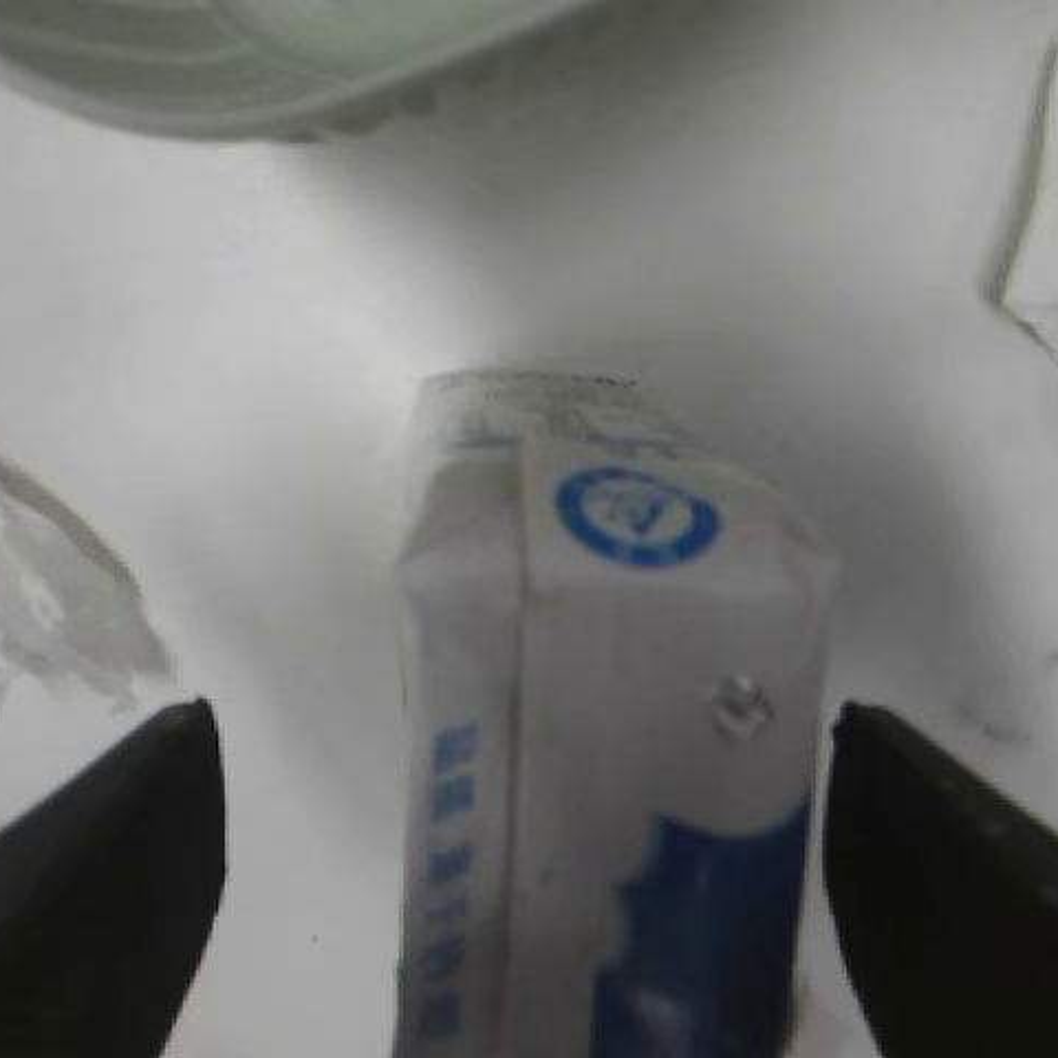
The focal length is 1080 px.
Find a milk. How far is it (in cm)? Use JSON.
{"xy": [616, 596], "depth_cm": 8.9}
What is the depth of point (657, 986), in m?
0.097
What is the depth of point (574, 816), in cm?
9.5
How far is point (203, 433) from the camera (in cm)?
19.1
